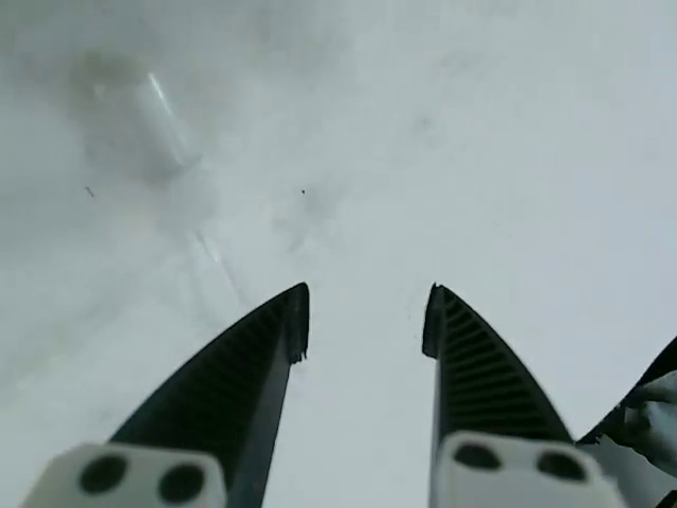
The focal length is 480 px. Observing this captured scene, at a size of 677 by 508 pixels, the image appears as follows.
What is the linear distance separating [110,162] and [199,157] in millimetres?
28

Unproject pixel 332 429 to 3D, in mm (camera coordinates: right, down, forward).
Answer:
(-8, 90, 246)

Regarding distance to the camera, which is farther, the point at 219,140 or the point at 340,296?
the point at 340,296

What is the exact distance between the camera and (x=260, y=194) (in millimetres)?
182

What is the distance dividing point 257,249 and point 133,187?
0.051m

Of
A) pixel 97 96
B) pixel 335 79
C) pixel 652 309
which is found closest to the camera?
pixel 97 96

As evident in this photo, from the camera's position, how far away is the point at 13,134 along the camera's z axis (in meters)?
0.138

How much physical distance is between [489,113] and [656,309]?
0.286 meters

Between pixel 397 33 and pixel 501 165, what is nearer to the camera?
pixel 397 33

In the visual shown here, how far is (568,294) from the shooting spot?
1.042ft

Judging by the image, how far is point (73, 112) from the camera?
0.472 ft

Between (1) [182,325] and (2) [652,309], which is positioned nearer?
(1) [182,325]

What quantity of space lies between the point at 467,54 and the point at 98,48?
14.3 centimetres

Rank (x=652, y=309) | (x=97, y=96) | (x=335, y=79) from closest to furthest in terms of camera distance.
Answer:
(x=97, y=96) < (x=335, y=79) < (x=652, y=309)

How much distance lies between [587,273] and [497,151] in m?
0.137

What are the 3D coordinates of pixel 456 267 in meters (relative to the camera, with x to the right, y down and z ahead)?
(0.056, 0.007, 0.250)

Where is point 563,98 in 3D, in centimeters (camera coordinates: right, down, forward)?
(11.1, -8.1, 24.9)

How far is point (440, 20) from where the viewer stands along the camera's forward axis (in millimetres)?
193

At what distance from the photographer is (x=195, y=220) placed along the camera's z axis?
6.87 inches

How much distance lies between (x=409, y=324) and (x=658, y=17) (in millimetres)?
225

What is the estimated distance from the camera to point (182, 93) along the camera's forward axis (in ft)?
0.511

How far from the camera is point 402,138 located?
0.202 metres

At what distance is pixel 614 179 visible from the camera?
300 mm
